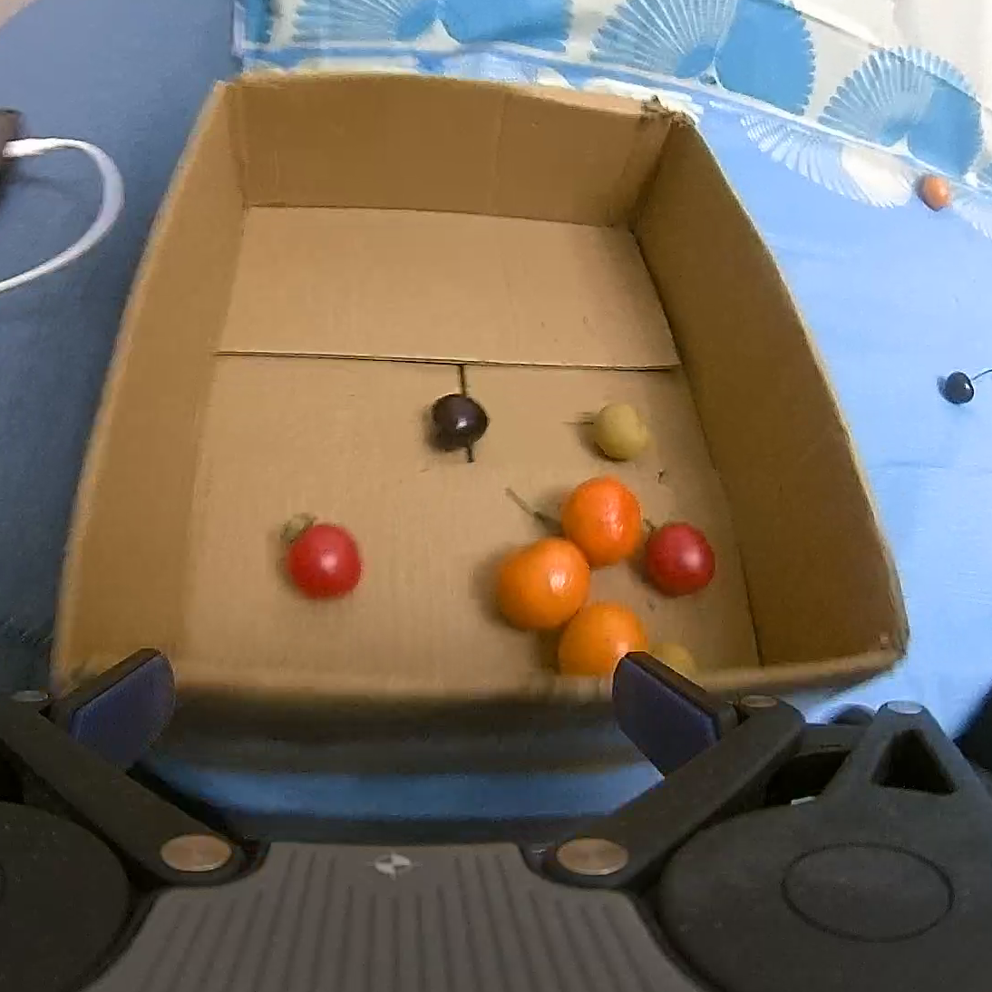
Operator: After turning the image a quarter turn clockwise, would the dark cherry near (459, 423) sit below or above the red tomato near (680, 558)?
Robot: above
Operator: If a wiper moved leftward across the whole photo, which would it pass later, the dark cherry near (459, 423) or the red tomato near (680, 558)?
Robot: the dark cherry
